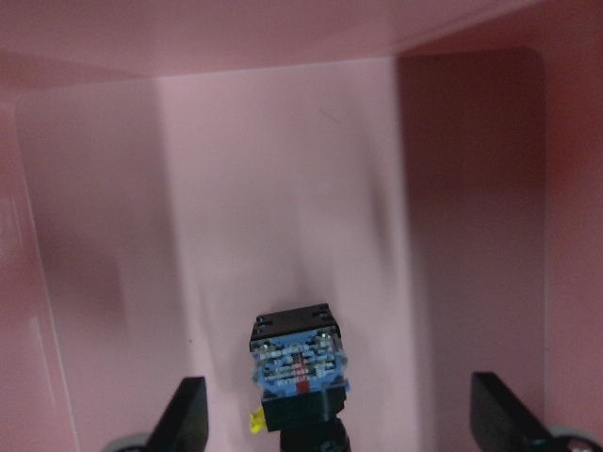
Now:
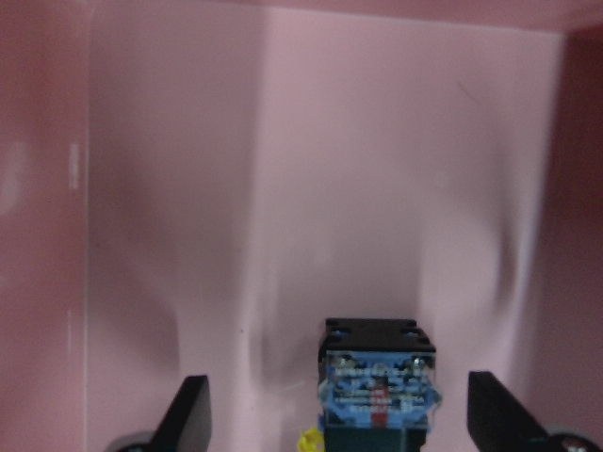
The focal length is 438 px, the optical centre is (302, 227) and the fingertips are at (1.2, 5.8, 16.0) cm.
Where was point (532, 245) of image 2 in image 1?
[403, 225]
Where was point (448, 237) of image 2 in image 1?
[339, 233]
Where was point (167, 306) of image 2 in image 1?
[124, 328]
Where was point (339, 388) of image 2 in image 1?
[267, 369]
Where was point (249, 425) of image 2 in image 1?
[213, 416]
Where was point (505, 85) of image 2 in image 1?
[357, 104]
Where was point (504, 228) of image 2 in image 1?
[379, 217]
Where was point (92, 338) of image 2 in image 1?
[66, 360]
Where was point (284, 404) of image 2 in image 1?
[238, 394]
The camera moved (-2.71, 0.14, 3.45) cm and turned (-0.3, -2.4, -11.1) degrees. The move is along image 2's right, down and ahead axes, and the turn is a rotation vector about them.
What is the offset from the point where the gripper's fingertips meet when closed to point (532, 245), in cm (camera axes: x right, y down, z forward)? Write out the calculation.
Same point in image 1: (403, 225)
Lens distortion: small
With the camera's turn undone = (403, 225) rotated by (0.3, 2.4, 11.1) degrees = (421, 244)
Parallax in x = 421 - 532 = -111 px
Pixels from centre = 421 - 302 = 119 px
Depth = (focal length * move right - pixels from centre * move ahead) / parallax = (438 * (-2.71) - 119 * 3.45) / (-111) = (-1186.98 - 410.55) / (-111) = -1597.53 / (-111) = 14.4 cm
Right of the camera = (x - centre x) * depth / focal length = (532 - 302) * 14.4 / 438 = 7.6 cm
Down from the camera = (y - centre y) * depth / focal length = (245 - 227) * 14.4 / 438 = 0.6 cm
From the fingertips = (right, down, depth) - fingertips = (7.6, 0.6, 14.4) - (1.2, 5.8, 16.0) = (6.4, -5.2, -1.6) cm
Is that point where the fingertips would close? no
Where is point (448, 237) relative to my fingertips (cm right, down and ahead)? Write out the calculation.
Same point in image 1: (339, 233)
Lens distortion: small
With the camera's turn undone = (339, 233) rotated by (0.3, 2.4, 11.1) degrees = (356, 240)
Parallax in x = 356 - 448 = -92 px
Pixels from centre = 356 - 302 = 54 px
Depth = (focal length * move right - pixels from centre * move ahead) / parallax = (438 * (-2.71) - 54 * 3.45) / (-92) = (-1186.98 - 186.3) / (-92) = -1373.28 / (-92) = 14.9 cm
Right of the camera = (x - centre x) * depth / focal length = (448 - 302) * 14.9 / 438 = 5.0 cm
Down from the camera = (y - centre y) * depth / focal length = (237 - 227) * 14.9 / 438 = 0.3 cm
From the fingertips = (right, down, depth) - fingertips = (5.0, 0.3, 14.9) - (1.2, 5.8, 16.0) = (3.8, -5.5, -1.1) cm
Is that point where the fingertips would close? no
